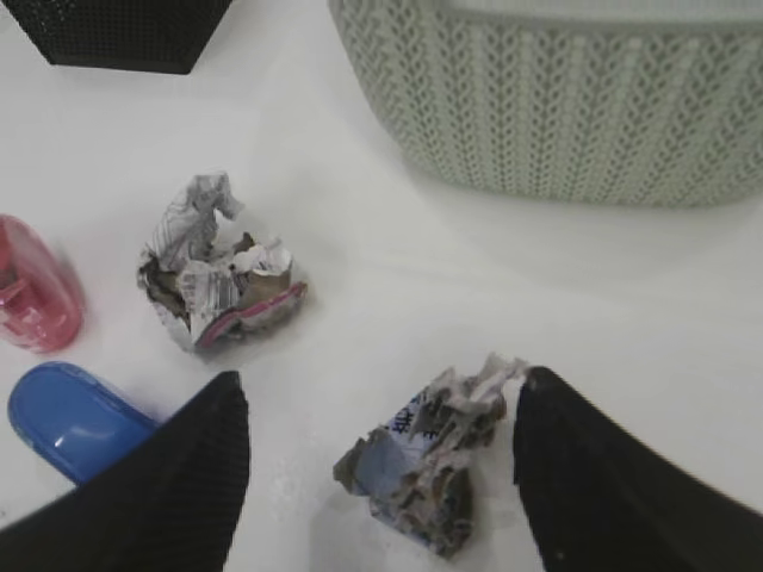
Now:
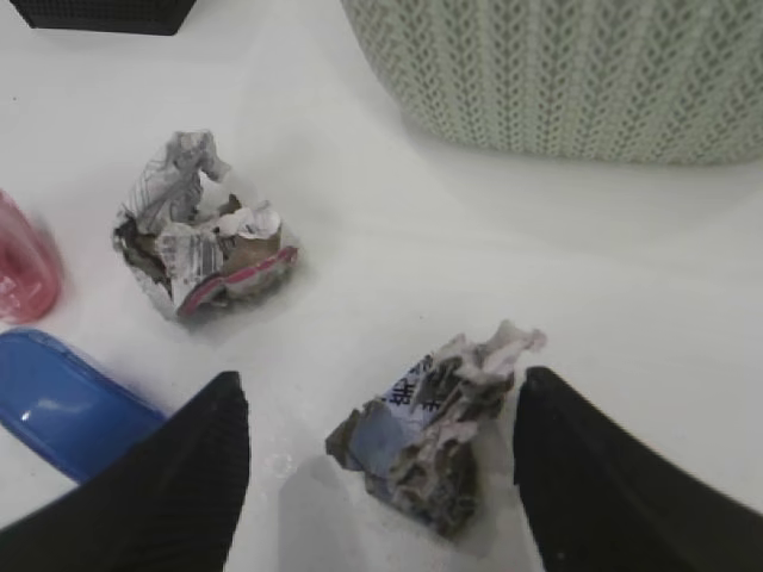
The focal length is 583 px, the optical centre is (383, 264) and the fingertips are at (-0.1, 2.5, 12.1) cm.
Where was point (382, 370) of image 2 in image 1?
[387, 401]
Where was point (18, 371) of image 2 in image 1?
[52, 401]
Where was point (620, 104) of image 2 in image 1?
[608, 145]
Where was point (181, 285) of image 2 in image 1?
[199, 319]
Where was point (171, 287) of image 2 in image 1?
[189, 321]
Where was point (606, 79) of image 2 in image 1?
[594, 122]
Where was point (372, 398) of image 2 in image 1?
[376, 427]
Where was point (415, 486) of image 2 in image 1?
[415, 510]
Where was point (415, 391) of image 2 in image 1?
[413, 421]
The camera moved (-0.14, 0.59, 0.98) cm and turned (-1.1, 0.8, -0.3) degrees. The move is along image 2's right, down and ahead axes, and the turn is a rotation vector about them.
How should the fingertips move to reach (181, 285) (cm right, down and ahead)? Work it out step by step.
In image 1: (199, 319)
Lens distortion: small
With the camera's turn undone = (199, 319) rotated by (1.1, -0.8, 0.3) degrees = (190, 307)
Shift in y = 307 − 285 = 22 px
Pixels from centre = 307 − 264 = 43 px
Depth = (focal length × move down − pixels from centre × move ahead) / shift = (583 × 0.59 − 43 × 0.98) / 22 = (343.97 − 42.14) / 22 = 301.83 / 22 = 13.7 cm
Right of the camera = (x − centre x) × depth / focal length = (181 − 383) × 13.7 / 583 = -4.7 cm
Down from the camera = (y − centre y) × depth / focal length = (285 − 264) × 13.7 / 583 = 0.5 cm
From the fingertips = (right, down, depth) − fingertips = (-4.7, 0.5, 13.7) − (-0.1, 2.5, 12.1) = (-4.6, -2.0, 1.6) cm
Would the fingertips close on that exact spot? no
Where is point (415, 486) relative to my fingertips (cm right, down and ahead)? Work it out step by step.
In image 1: (415, 510)
Lens distortion: small, but the point shifts too little to triangulate reliably
Depth ≈ 11.0 cm
Right of the camera = (x − centre x) × depth / focal length = (415 − 383) × 11.0 / 583 = 0.6 cm
Down from the camera = (y − centre y) × depth / focal length = (486 − 264) × 11.0 / 583 = 4.2 cm
From the fingertips = (right, down, depth) − fingertips = (0.6, 4.2, 11.0) − (-0.1, 2.5, 12.1) = (0.7, 1.7, -1.1) cm
Would the fingertips close on that exact spot? maybe
